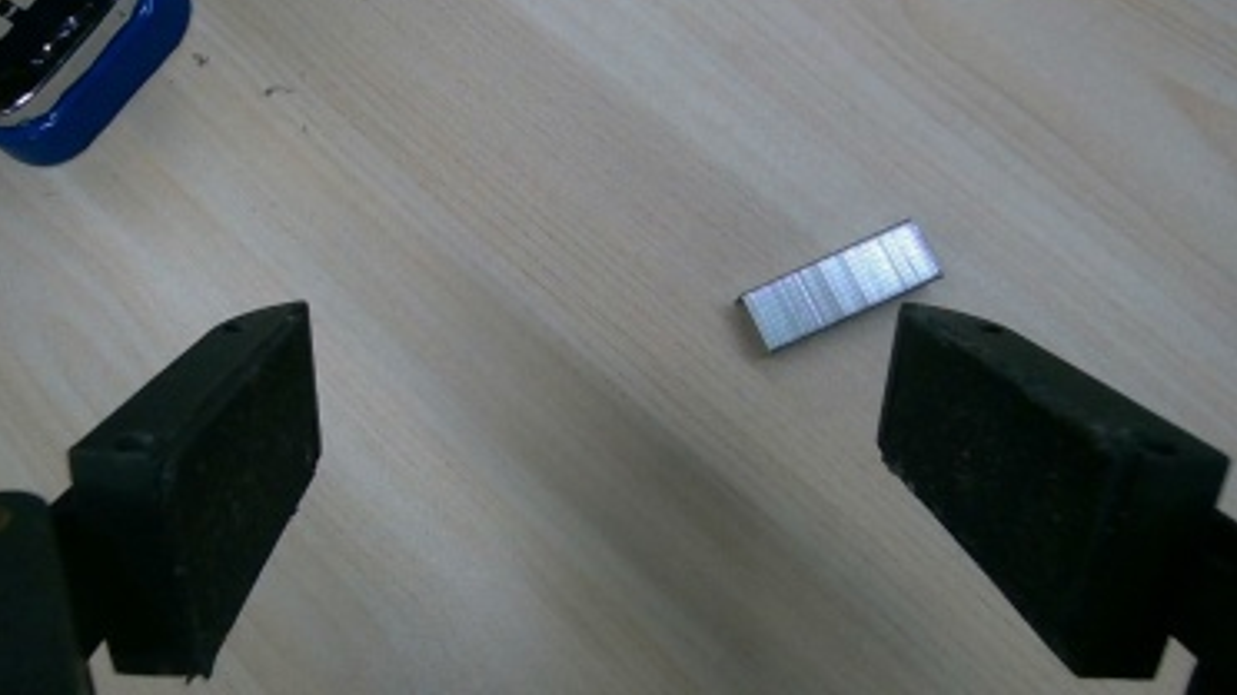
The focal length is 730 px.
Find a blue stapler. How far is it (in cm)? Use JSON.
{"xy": [8, 1], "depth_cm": 14.5}
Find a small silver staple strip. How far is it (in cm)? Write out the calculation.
Pixel: (882, 267)
Opposite edges: (757, 323), (930, 246)
Apparent size = √((930 - 757)² + (323 - 246)²) = 189 px
True size ≈ 3.6 cm
Distance from the camera = focal length × true size / apparent size = 730 × 3.6 / 189 = 13.9 cm
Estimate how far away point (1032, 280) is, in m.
0.139
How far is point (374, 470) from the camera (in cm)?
14.8
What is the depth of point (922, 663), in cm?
13.0
